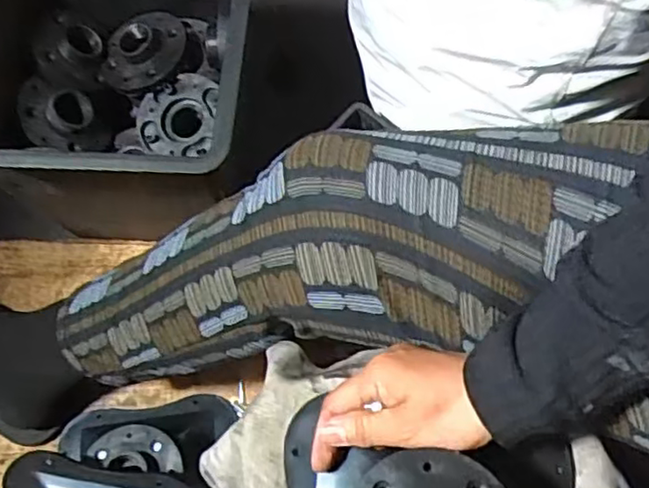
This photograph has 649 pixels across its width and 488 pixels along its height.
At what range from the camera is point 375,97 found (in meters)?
0.73

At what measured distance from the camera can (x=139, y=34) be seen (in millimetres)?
703

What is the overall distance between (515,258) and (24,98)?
1.692 feet

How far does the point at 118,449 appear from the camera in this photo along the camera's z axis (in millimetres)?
625

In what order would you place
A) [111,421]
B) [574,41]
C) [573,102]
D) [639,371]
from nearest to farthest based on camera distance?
[639,371] → [574,41] → [573,102] → [111,421]

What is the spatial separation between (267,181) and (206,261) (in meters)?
0.08

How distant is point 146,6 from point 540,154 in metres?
0.49

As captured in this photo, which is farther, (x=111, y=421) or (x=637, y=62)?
(x=111, y=421)

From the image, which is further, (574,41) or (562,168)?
(574,41)

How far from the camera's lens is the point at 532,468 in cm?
43.9

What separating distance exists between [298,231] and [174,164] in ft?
0.51

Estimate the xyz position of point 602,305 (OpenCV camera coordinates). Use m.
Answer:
(0.143, 0.032, 0.342)

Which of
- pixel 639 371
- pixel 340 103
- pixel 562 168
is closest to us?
pixel 639 371

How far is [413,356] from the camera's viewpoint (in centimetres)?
39.6

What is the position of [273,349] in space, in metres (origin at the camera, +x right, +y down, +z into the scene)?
(-0.040, 0.082, 0.516)

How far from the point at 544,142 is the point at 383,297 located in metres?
0.14

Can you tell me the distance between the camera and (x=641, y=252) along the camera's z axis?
0.34 m

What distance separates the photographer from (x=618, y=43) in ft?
1.73

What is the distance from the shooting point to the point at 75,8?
0.72m

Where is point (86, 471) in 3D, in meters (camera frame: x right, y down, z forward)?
(-0.210, 0.201, 0.588)

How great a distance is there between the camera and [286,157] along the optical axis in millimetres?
454

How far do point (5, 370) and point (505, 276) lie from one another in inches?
20.26

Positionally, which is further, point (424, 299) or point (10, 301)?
point (10, 301)
